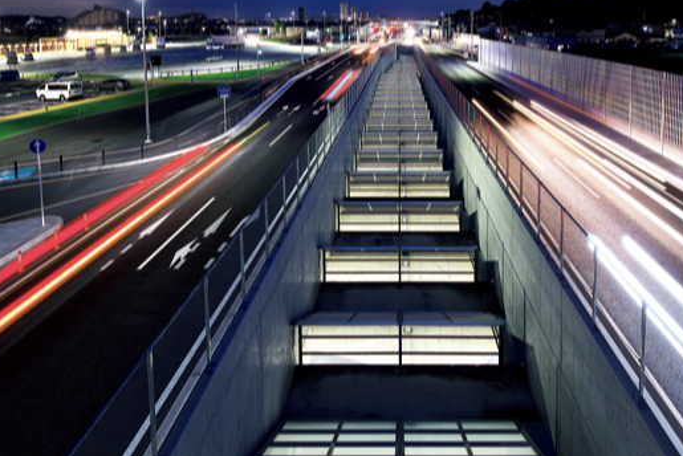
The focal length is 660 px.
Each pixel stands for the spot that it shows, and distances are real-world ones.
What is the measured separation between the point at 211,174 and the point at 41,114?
85.3 feet

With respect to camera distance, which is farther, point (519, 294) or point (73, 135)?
point (73, 135)

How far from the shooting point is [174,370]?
290 inches

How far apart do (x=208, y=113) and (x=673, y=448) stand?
47294 mm

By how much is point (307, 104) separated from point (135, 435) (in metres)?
51.6

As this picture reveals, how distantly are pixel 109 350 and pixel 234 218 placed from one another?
1020 cm

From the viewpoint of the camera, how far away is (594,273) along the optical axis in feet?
27.2

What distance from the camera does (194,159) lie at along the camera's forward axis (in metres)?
34.2

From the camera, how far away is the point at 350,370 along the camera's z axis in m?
14.1

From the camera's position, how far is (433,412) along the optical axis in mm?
12366

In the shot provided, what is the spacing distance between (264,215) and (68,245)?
1047 centimetres

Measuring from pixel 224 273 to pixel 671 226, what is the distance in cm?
1122

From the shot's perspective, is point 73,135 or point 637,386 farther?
point 73,135

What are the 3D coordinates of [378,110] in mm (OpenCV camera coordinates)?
(2469, -7794, 43723)

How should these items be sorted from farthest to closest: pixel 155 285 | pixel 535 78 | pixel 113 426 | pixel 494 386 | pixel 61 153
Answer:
pixel 535 78 > pixel 61 153 > pixel 155 285 > pixel 494 386 > pixel 113 426

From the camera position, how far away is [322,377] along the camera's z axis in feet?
46.2

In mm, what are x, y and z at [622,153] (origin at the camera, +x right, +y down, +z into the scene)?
(11287, -3005, 26155)

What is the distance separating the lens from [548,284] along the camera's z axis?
10.8m

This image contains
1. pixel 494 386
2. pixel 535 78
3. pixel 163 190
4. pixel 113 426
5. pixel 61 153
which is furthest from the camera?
pixel 535 78

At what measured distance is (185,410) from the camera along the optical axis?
7.35m

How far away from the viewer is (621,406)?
7.09 m

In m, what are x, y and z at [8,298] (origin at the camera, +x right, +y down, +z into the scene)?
(-7.80, 1.65, 15.96)

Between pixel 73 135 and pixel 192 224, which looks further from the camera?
pixel 73 135
